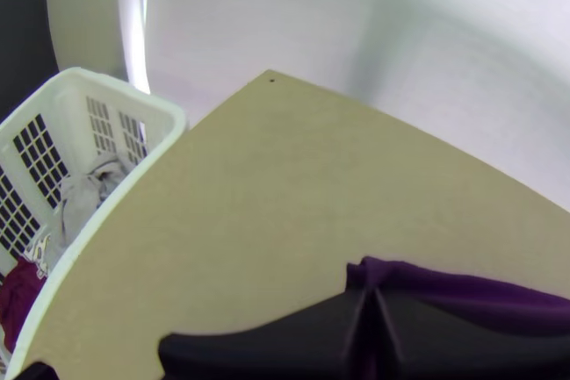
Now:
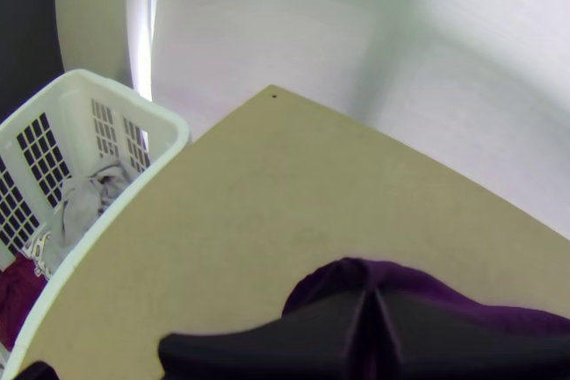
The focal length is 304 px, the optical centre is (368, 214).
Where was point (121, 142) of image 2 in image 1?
[118, 137]
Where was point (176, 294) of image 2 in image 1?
[177, 287]
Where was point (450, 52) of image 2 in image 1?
[450, 30]
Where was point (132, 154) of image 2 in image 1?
[129, 148]
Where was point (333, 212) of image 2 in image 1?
[337, 195]
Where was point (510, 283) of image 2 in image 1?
[521, 263]
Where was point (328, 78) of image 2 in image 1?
[327, 61]
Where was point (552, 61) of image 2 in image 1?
[555, 38]
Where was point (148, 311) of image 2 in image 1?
[150, 306]
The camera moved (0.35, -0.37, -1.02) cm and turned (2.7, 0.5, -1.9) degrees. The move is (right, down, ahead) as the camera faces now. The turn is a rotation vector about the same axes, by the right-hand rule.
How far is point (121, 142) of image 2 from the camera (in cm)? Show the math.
Same point in image 1: (118, 137)
Lens distortion: too large to triangulate
Depth ≈ 37.9 cm
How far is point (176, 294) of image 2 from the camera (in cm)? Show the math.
Same point in image 1: (177, 287)
Lens distortion: too large to triangulate
Depth ≈ 20.2 cm
